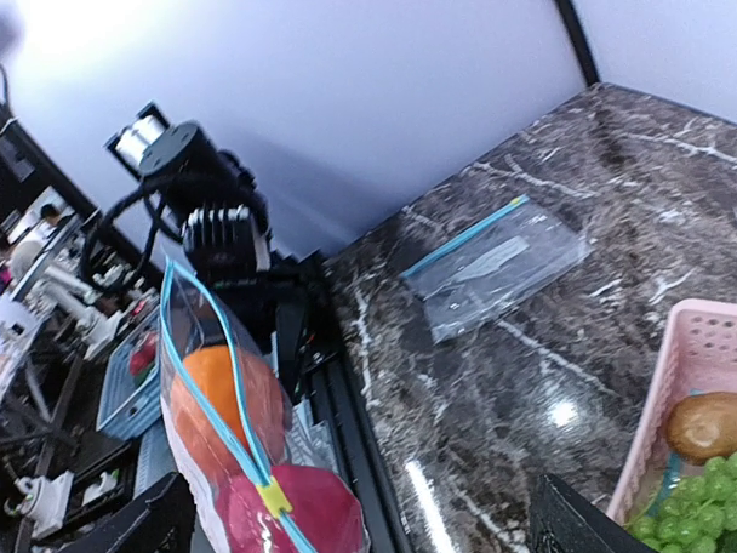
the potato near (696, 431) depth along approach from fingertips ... 3.9 in
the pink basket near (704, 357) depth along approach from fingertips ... 6.6 in
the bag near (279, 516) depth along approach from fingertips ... 0.9 in
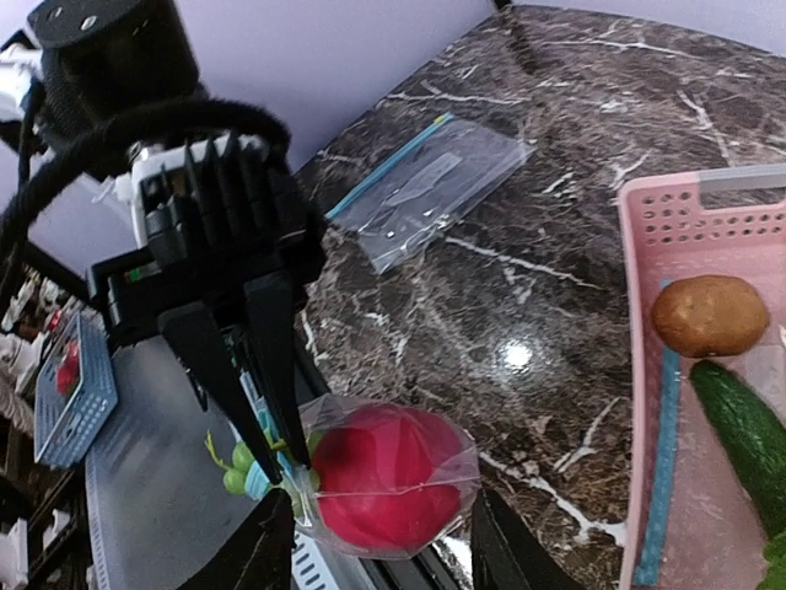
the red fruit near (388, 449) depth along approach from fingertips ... 2.4 in
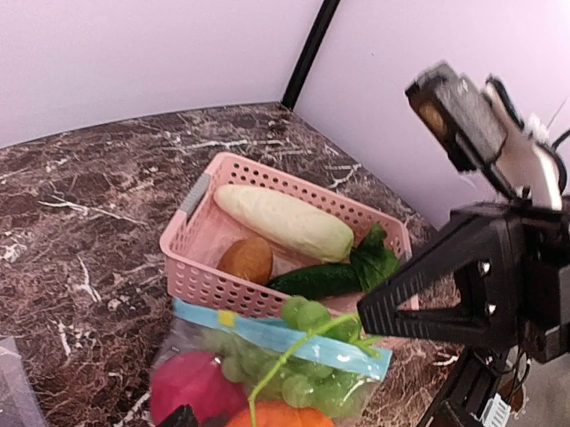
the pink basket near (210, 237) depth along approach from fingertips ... 13.9 in
